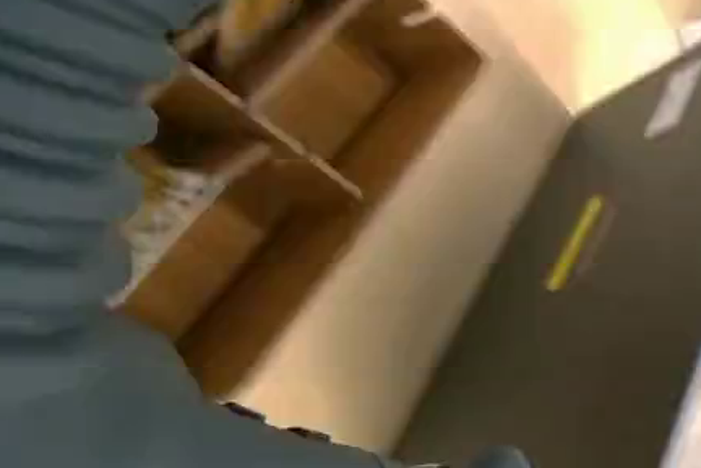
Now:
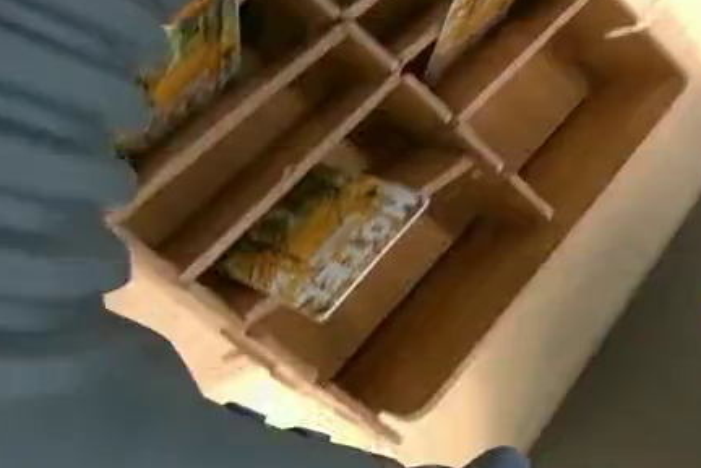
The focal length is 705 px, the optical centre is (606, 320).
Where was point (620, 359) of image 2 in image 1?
[470, 348]
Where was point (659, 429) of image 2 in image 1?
[507, 403]
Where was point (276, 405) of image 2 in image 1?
hidden
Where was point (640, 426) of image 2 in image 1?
[490, 404]
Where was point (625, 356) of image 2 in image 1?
[474, 344]
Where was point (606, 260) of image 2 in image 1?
[446, 255]
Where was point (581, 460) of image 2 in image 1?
[438, 448]
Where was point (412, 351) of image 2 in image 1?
[229, 343]
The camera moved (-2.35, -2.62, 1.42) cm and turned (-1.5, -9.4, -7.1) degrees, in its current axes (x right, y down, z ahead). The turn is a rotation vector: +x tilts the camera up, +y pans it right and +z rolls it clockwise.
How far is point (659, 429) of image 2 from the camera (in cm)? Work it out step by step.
In image 1: (507, 403)
Lens distortion: small
With the camera's turn undone = (507, 403) rotated by (1.5, 9.4, 7.1) degrees = (615, 378)
Disparity in y = 378 − 429 = -51 px
Pixels from centre = 378 − 320 = 58 px
Depth = (focal length × move down − pixels from centre × move ahead) ÷ disparity = (705 × (-2.62) − 58 × 1.42) ÷ (-51) = (-1847.1 − 82.36) ÷ (-51) = -1929.46 ÷ (-51) = 37.8 cm
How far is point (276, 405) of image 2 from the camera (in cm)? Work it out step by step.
In image 1: hidden, so can't triangulate
Estimated depth ≈ 33.4 cm
